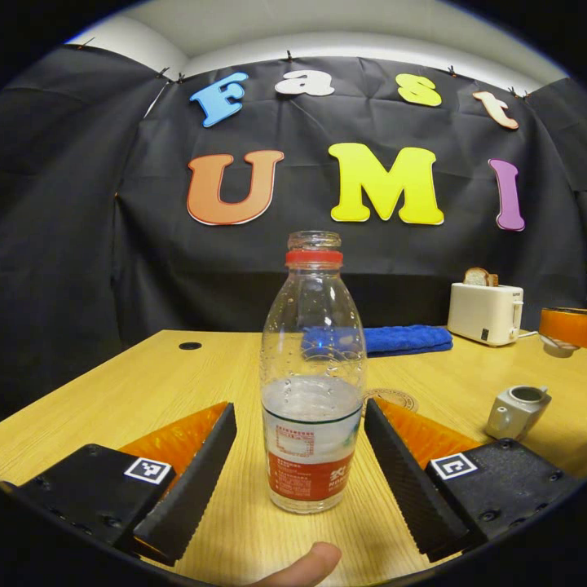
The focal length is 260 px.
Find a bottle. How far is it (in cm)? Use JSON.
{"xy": [313, 339], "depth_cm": 11.4}
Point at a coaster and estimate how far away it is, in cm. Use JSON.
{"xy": [399, 398], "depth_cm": 30.4}
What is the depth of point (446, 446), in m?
0.084
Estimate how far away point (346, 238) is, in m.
0.676
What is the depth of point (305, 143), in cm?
66.9
